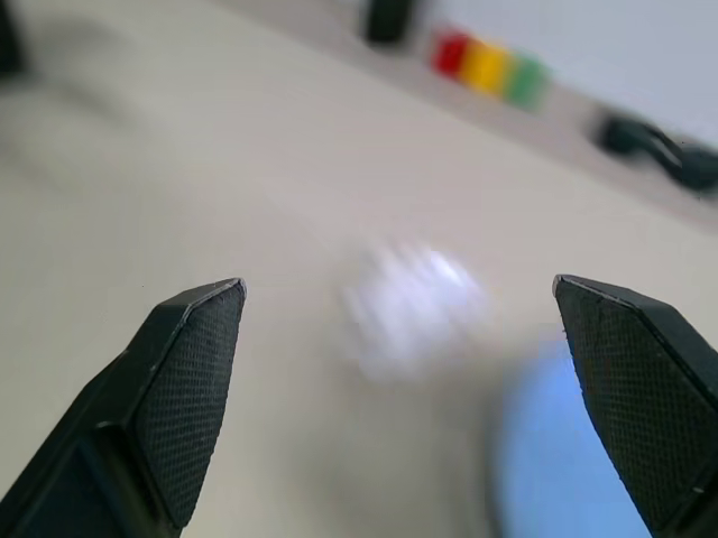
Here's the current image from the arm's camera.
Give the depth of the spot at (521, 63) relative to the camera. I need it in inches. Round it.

19 in from the camera.

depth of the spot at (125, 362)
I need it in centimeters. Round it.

Looks like 6 cm.

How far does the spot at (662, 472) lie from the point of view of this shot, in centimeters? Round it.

Roughly 6 cm from the viewpoint.

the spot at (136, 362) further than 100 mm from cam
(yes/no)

no

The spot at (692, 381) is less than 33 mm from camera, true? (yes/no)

no

